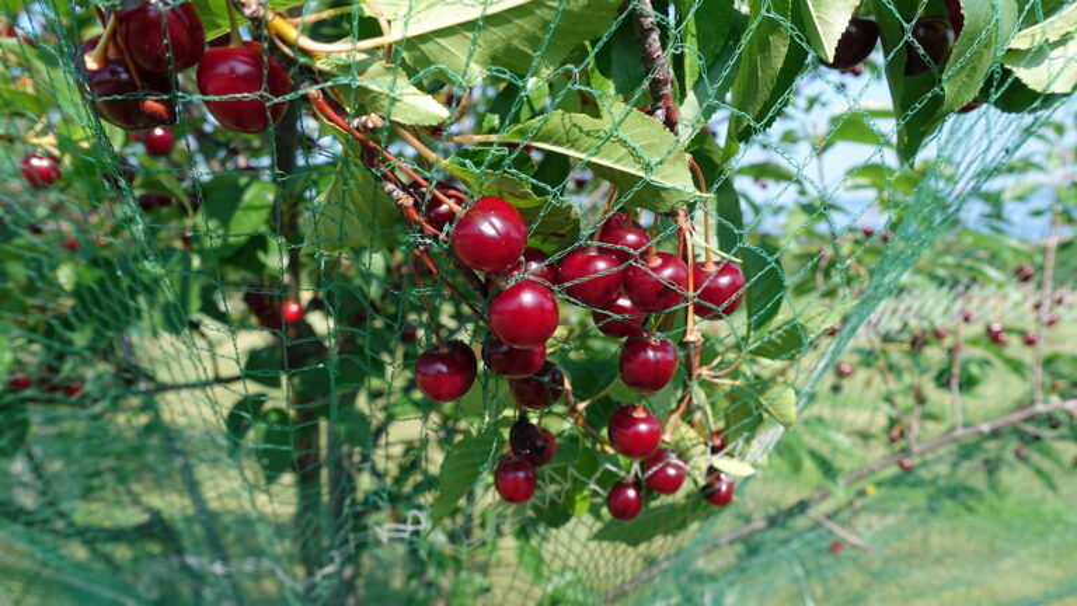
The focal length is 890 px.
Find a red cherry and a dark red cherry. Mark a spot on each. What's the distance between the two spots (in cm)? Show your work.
Red cherry: pixel (243, 84), depth ≈ 17.0 cm
Dark red cherry: pixel (125, 91), depth ≈ 18.0 cm
Difference across the image ≈ 2.7 cm
Depth difference = 18.0 − 17.0 = 1.0 cm
Straight-line distance = √(difference across the image² + depth difference²) = √(2.7² + 1.0²) = 2.9 cm
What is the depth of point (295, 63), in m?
0.179
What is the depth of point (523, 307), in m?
0.185
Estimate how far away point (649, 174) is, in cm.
18.6
